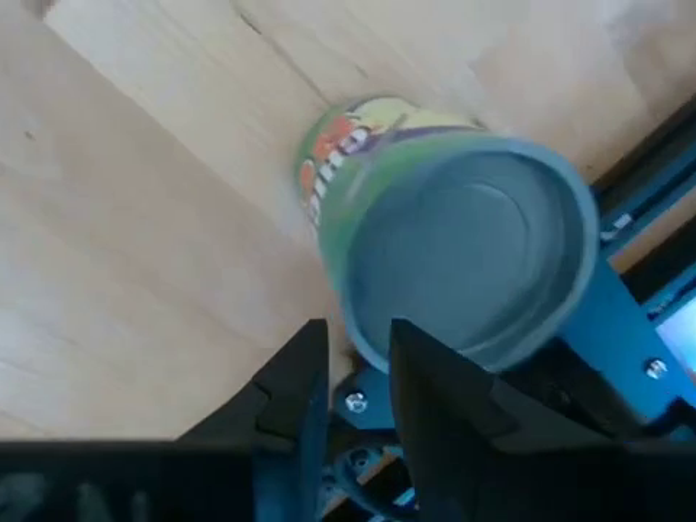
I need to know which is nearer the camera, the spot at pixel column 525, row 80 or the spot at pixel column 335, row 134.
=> The spot at pixel column 335, row 134
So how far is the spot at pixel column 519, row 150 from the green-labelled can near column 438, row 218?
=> Around 1.0in
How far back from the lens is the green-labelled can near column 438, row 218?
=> Around 4.7in
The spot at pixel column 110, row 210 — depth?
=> Around 6.5in
